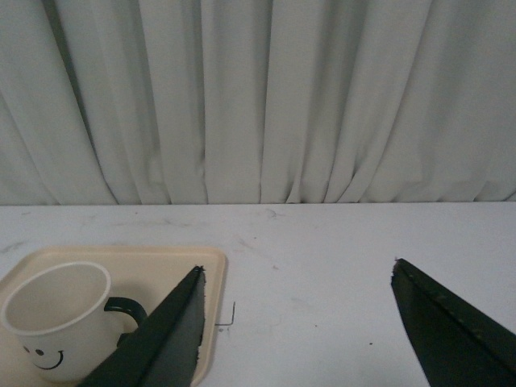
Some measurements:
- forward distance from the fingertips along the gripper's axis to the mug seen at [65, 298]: 177 millimetres.
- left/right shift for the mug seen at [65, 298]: Left 226 millimetres.
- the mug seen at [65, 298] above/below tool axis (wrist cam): Down 210 millimetres.
